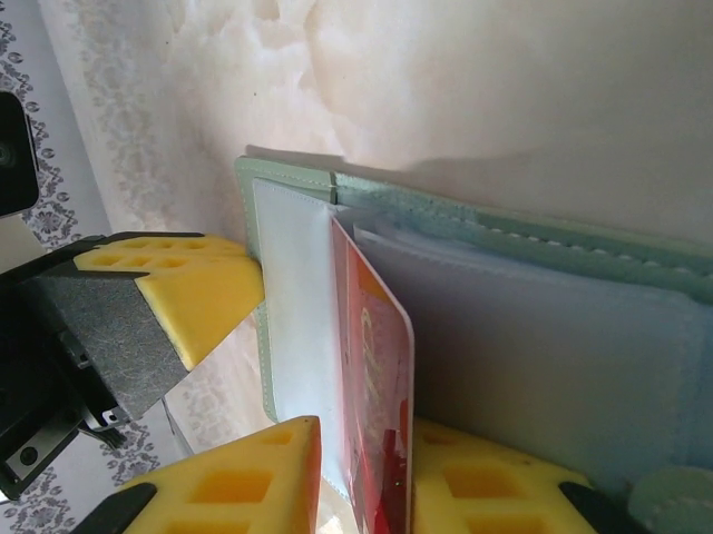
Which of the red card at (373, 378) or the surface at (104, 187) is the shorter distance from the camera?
Checking the red card at (373, 378) against the surface at (104, 187), the one with less depth is the red card at (373, 378).

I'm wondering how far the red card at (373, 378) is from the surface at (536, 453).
The 3D distance between the surface at (536, 453) and the red card at (373, 378) comes to 3.0 cm.

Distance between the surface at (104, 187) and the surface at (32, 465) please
The distance of the surface at (104, 187) from the surface at (32, 465) is about 44.6 cm.

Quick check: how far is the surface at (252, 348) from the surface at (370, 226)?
From the surface at (252, 348) to the surface at (370, 226) it is 13.4 cm.

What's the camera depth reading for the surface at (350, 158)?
The surface at (350, 158) sits 9.9 cm from the camera.

